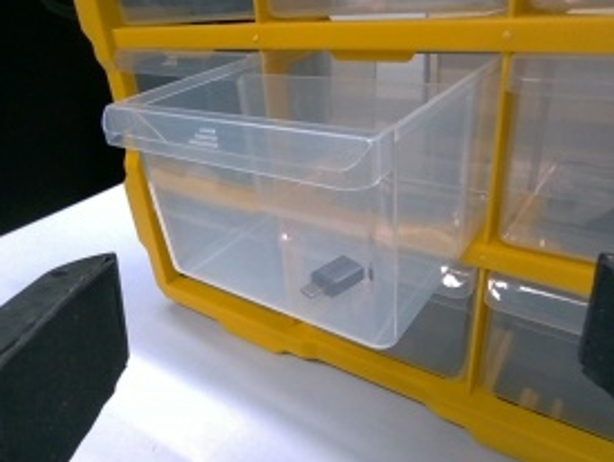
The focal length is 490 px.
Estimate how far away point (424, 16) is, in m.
0.20
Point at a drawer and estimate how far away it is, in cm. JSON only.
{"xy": [317, 155], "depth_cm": 13.4}
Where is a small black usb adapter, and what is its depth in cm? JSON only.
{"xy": [337, 276], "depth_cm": 16.8}
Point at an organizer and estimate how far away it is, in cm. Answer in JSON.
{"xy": [603, 75], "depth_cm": 16.5}
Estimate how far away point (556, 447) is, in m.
0.23
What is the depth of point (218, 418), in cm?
29.6
